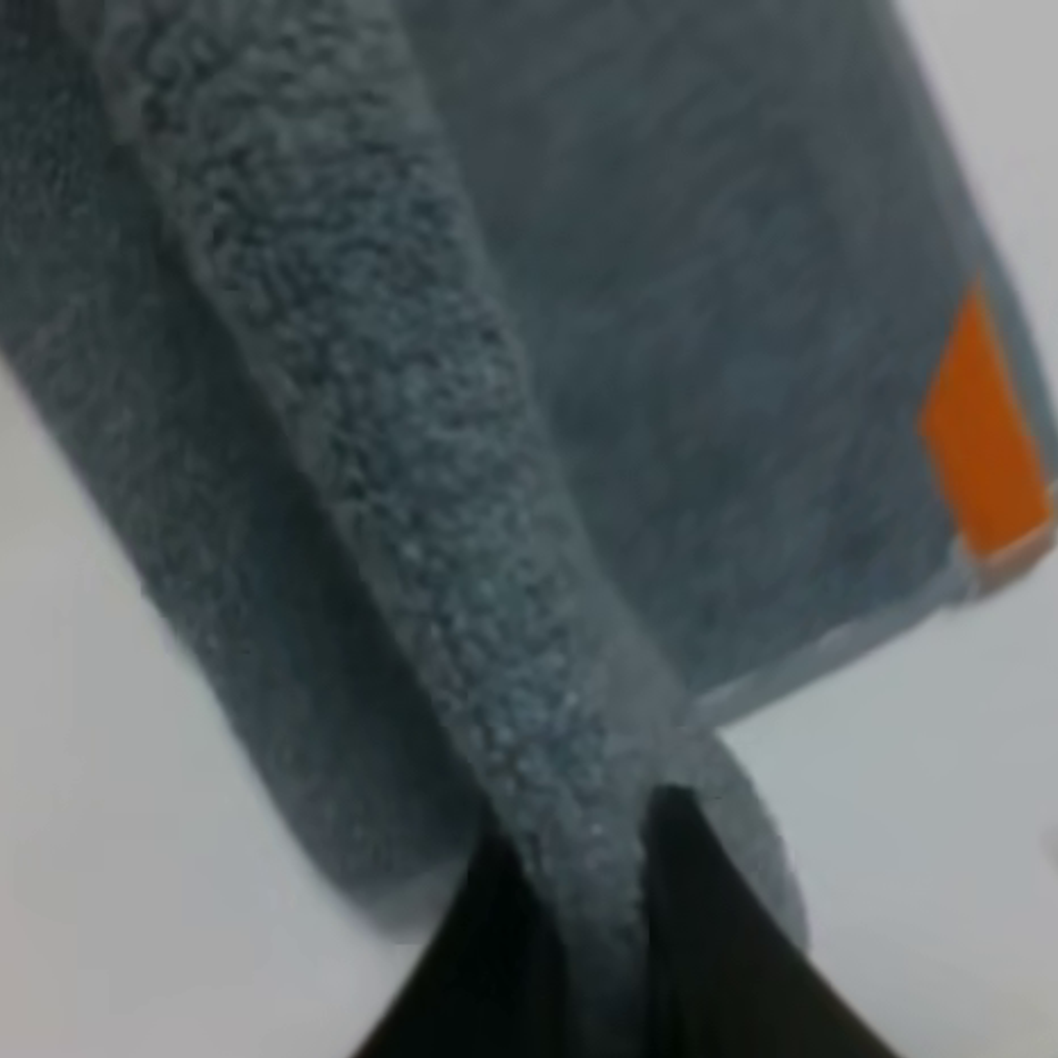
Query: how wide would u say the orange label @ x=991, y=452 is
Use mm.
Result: 19 mm
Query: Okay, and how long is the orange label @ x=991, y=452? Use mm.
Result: 42 mm
